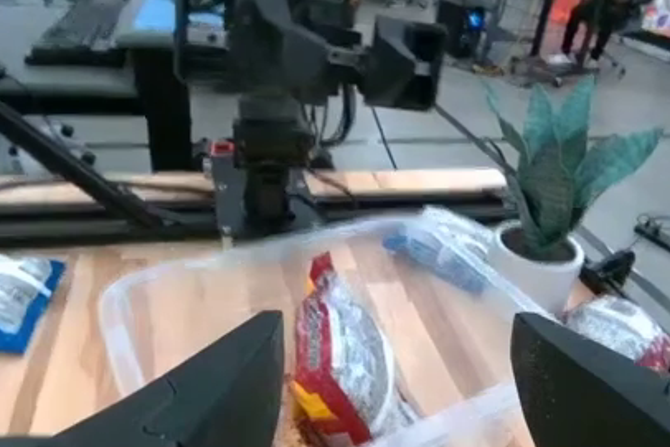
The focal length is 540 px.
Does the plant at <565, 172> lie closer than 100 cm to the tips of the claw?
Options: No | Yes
Yes
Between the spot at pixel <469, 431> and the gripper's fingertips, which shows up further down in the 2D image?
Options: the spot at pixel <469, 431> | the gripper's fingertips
the spot at pixel <469, 431>
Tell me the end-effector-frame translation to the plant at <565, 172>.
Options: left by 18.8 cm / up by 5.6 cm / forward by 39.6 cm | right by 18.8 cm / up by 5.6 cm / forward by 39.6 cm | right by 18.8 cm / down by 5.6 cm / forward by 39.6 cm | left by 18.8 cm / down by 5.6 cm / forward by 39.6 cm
right by 18.8 cm / down by 5.6 cm / forward by 39.6 cm
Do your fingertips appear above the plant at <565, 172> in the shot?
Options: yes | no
no
